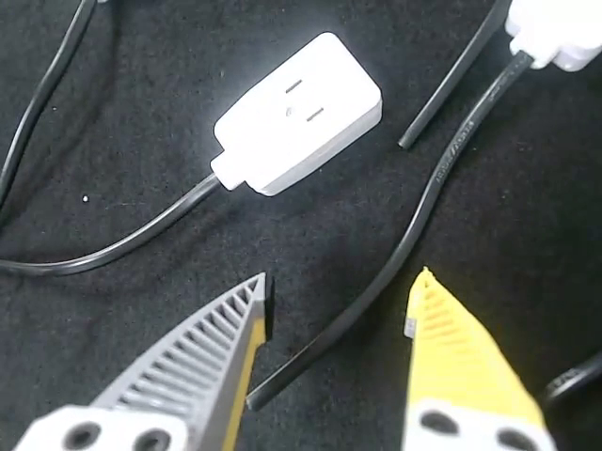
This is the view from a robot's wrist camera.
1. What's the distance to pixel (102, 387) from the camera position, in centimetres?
~15.7 centimetres
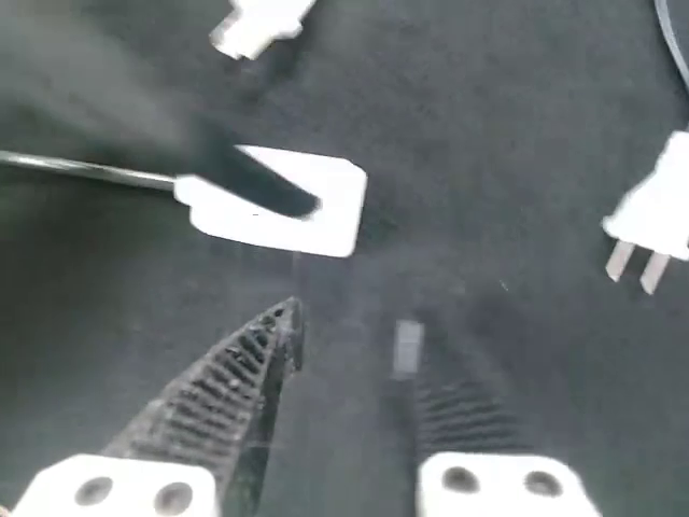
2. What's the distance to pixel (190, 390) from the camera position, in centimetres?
~9.3 centimetres
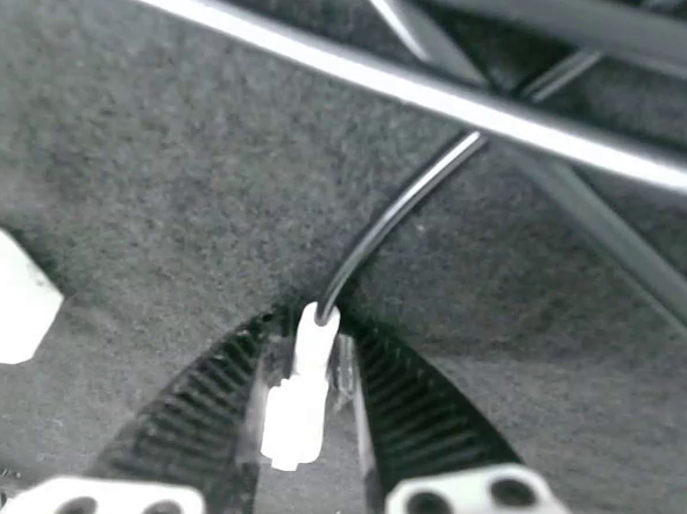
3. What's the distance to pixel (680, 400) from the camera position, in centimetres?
~10.9 centimetres
